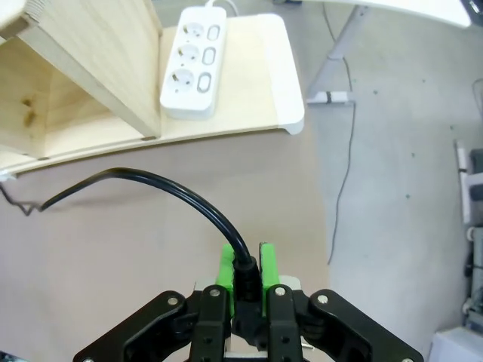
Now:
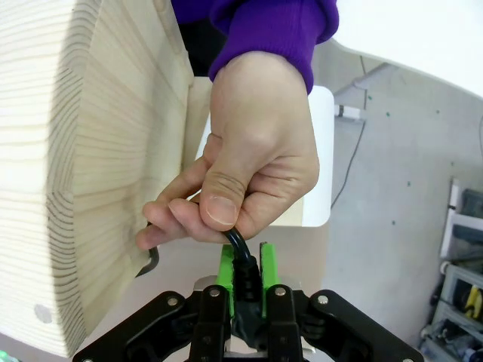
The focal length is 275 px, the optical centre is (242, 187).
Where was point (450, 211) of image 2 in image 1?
[462, 175]
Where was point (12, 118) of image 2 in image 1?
out of view
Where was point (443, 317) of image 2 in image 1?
[481, 284]
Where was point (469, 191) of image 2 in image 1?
[475, 151]
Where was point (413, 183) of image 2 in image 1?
[417, 153]
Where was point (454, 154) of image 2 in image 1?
[451, 118]
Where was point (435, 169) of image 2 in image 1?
[436, 135]
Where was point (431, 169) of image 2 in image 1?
[431, 136]
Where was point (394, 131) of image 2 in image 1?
[385, 107]
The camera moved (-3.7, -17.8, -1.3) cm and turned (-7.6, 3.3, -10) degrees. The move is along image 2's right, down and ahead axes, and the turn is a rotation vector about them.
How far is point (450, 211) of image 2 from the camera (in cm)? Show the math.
In image 1: (462, 175)
Lens distortion: too large to triangulate
Estimated depth ≈ 138.4 cm
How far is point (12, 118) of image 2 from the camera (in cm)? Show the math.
In image 1: out of view, so can't triangulate
Estimated depth ≈ 6.6 cm
